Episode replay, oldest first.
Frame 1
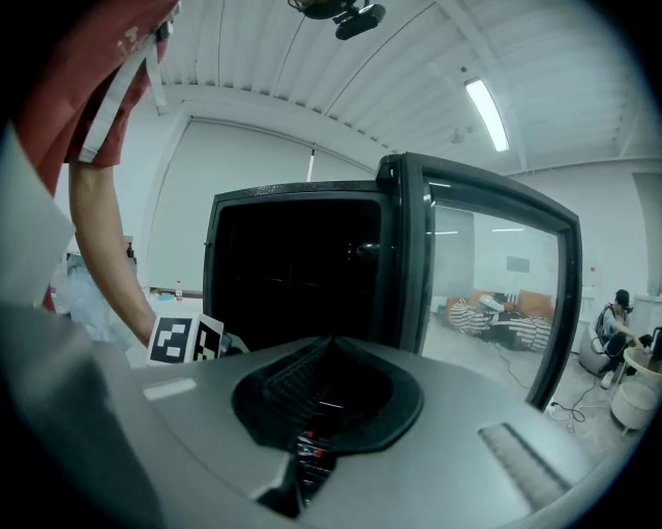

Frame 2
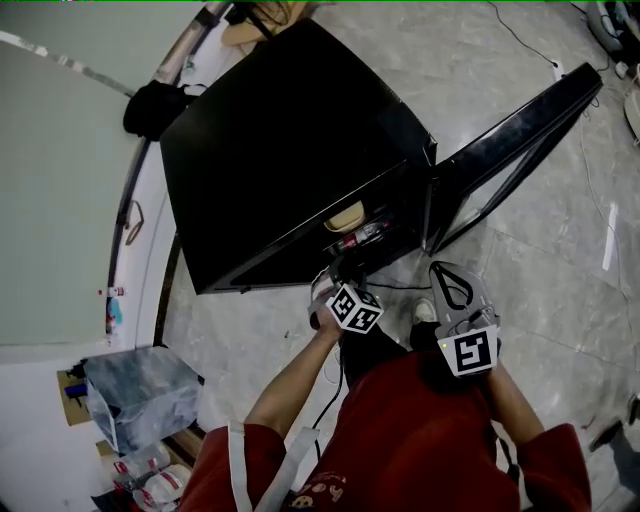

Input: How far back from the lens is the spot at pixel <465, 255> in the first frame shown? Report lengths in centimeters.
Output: 15.4
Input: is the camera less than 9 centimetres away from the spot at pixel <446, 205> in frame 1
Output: No
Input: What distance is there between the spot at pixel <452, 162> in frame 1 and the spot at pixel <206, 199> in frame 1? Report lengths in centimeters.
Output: 206.5
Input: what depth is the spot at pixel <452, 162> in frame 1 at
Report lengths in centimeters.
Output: 12.9
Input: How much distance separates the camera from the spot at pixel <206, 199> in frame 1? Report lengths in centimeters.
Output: 138.5
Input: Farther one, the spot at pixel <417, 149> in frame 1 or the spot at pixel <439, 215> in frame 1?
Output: spot at pixel <417, 149> in frame 1
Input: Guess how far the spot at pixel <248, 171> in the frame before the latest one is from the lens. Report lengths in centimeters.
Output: 159.6
